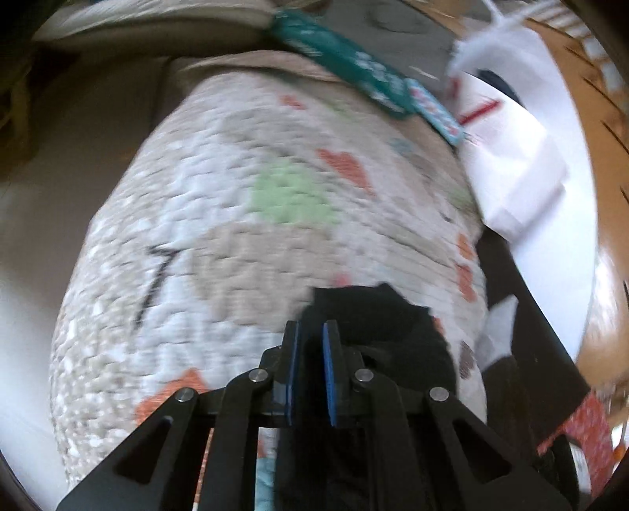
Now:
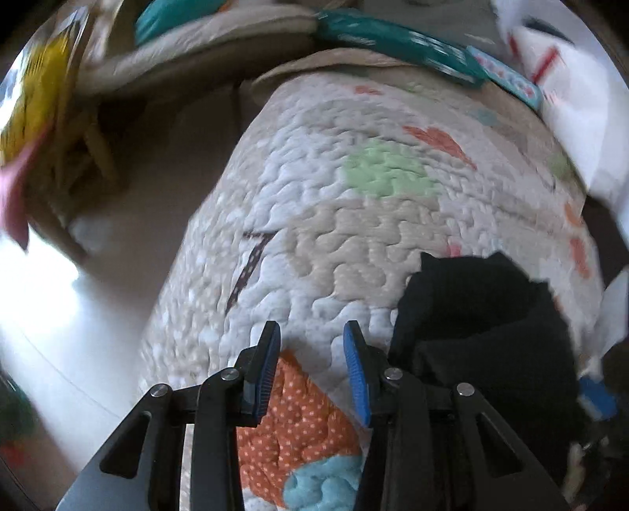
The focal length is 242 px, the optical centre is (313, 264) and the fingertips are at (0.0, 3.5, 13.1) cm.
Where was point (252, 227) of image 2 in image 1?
[159, 242]
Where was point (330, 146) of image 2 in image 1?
[242, 162]
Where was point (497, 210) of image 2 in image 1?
[389, 241]
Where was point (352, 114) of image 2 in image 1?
[271, 128]
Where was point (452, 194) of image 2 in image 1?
[349, 223]
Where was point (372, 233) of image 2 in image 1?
[271, 260]
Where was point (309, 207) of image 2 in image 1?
[214, 228]
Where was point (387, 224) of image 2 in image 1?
[285, 252]
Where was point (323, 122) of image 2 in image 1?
[241, 132]
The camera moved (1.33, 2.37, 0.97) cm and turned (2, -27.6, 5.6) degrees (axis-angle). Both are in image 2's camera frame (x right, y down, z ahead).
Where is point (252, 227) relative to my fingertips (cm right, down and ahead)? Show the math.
In image 1: (159, 242)
Lens distortion: too large to triangulate
Estimated depth ≈ 16.6 cm
Right of the camera = (x - centre x) × depth / focal length = (252 - 313) × 16.6 / 242 = -4.2 cm
Down from the camera = (y - centre y) × depth / focal length = (227 - 264) × 16.6 / 242 = -2.5 cm
From the fingertips = (right, down, depth) - fingertips = (-4.2, -2.5, 16.6) - (0.0, 3.5, 13.1) = (-4.2, -6.0, 3.5) cm
Between the fingers? no
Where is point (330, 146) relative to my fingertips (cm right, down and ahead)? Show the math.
In image 1: (242, 162)
Lens distortion: too large to triangulate
Estimated depth ≈ 20.3 cm
Right of the camera ≈ 1.5 cm
Down from the camera ≈ -10.7 cm
From the fingertips = (right, down, depth) - fingertips = (1.5, -10.7, 20.3) - (0.0, 3.5, 13.1) = (1.5, -14.2, 7.2) cm
Between the fingers? no
